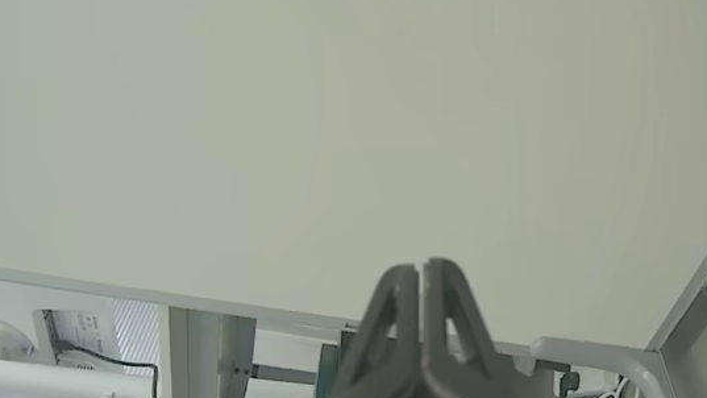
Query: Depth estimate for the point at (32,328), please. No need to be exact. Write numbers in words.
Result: one hundred twenty-two centimetres
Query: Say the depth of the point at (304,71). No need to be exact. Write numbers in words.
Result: sixty-eight centimetres
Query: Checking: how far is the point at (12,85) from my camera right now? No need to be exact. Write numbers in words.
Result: seventy-one centimetres
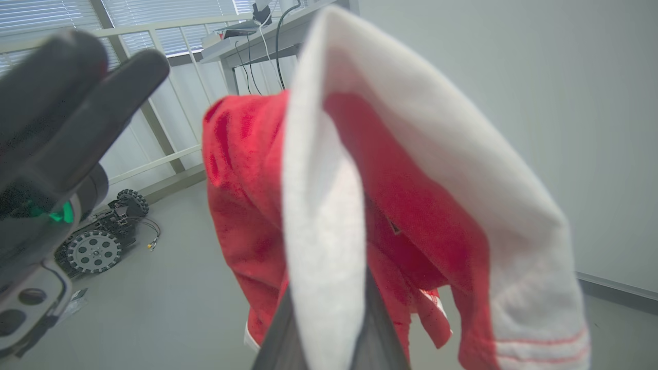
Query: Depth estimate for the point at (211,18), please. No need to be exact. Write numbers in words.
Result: one hundred ninety-eight centimetres
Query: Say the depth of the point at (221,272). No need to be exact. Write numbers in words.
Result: one hundred centimetres
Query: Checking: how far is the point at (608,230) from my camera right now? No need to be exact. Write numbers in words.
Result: fifty-one centimetres
